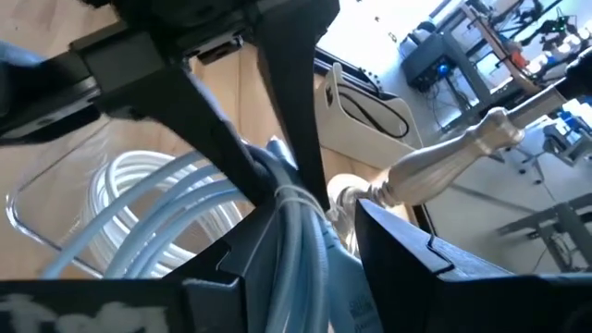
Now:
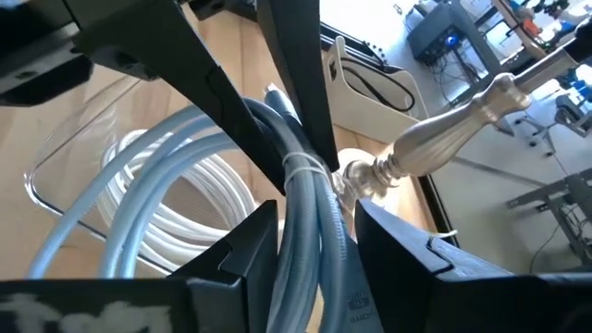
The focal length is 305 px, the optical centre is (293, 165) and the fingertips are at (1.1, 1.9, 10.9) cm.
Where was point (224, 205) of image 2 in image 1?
[214, 230]
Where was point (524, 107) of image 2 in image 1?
[517, 142]
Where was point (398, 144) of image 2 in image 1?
[392, 173]
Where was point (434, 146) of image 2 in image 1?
[428, 176]
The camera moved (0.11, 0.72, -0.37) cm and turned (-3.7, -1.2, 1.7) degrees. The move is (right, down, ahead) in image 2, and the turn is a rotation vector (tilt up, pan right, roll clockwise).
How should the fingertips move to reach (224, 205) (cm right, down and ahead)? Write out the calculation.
Match in image 1: (214, 230)
Lens distortion: small
Corrected for the turn = (214, 230) rotated by (3.7, 1.2, -1.7) degrees = (223, 212)
Parallax in y = 212 − 205 = 7 px, too small to triangulate
Depth by eye ≈ 30.8 cm
Right of the camera = (x − centre x) × depth / focal length = (224 − 293) × 30.8 / 305 = -7.0 cm
Down from the camera = (y − centre y) × depth / focal length = (205 − 165) × 30.8 / 305 = 4.0 cm
From the fingertips = (right, down, depth) − fingertips = (-7.0, 4.0, 30.8) − (1.1, 1.9, 10.9) = (-8.1, 2.1, 19.9) cm
Between the fingers? no
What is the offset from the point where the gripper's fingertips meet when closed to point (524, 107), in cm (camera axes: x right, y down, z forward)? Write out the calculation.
Match in image 1: (517, 142)
Lens distortion: small
Corrected for the turn = (517, 142) rotated by (3.7, 1.2, -1.7) degrees = (528, 115)
Parallax in y = 115 − 107 = 8 px, too small to triangulate
Depth by eye ≈ 27.0 cm
Right of the camera ≈ 20.7 cm
Down from the camera ≈ -5.2 cm
From the fingertips = (right, down, depth) − fingertips = (20.7, -5.2, 27.0) − (1.1, 1.9, 10.9) = (19.6, -7.1, 16.1) cm
Between the fingers? no
